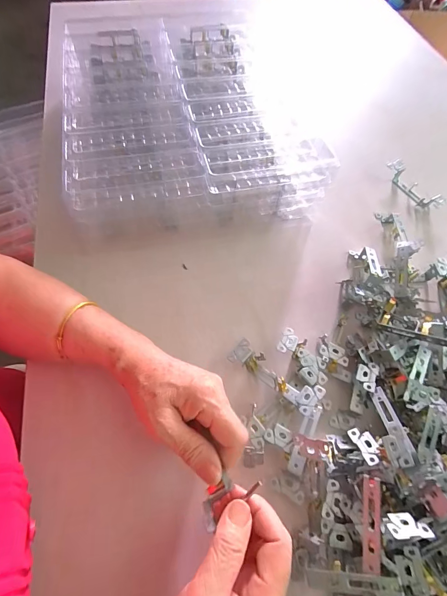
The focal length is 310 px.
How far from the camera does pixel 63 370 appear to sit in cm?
34.1

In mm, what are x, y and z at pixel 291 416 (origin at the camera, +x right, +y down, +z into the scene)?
(72, 128, 359)

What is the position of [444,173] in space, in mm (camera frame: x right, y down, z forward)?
(466, -268, 677)

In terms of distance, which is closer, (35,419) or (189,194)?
(35,419)

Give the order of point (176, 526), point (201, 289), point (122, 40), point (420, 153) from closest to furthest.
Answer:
point (176, 526) → point (201, 289) → point (122, 40) → point (420, 153)

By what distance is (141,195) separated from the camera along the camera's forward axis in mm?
382

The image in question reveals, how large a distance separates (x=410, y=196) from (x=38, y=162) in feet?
2.572

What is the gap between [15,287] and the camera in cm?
31.6

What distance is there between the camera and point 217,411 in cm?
26.6

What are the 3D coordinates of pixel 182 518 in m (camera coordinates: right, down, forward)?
(-0.040, 0.201, 0.302)

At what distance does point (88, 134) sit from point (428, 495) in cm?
54.3

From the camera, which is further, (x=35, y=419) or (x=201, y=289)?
(x=201, y=289)

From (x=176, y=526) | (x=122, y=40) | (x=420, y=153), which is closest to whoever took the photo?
(x=176, y=526)

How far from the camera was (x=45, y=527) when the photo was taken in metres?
0.298

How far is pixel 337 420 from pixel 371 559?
0.385 ft

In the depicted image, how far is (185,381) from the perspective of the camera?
0.898ft

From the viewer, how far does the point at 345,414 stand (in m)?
0.367

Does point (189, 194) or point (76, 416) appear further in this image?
point (189, 194)

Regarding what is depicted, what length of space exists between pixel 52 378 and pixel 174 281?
184 mm

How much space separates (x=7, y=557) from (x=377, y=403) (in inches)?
13.04

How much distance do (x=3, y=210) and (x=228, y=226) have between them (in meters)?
0.560

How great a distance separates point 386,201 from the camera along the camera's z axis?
0.519 meters

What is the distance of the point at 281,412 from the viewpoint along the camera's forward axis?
35.9 cm
